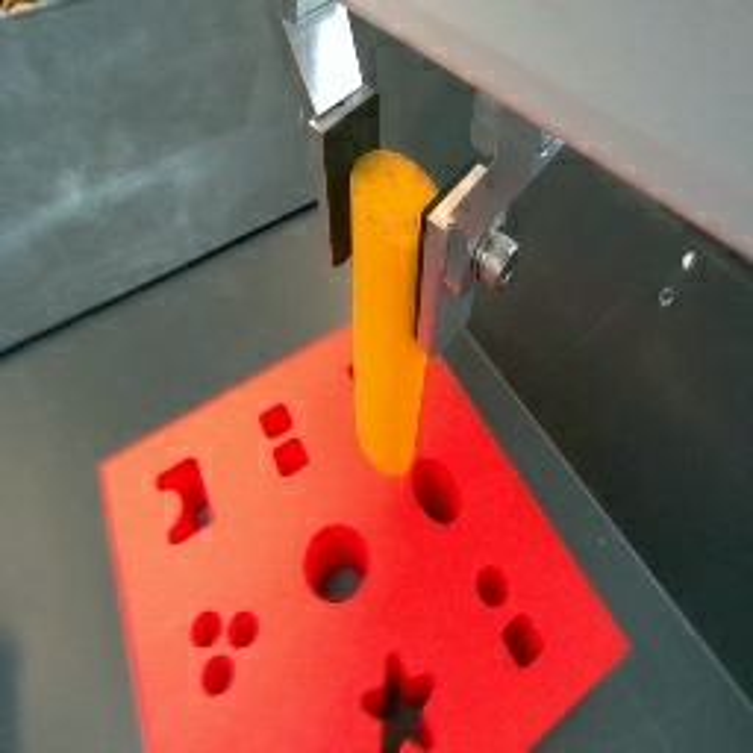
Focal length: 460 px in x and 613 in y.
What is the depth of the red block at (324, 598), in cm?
24.0
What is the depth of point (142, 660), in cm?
23.9
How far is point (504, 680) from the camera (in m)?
0.23
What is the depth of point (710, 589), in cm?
27.4
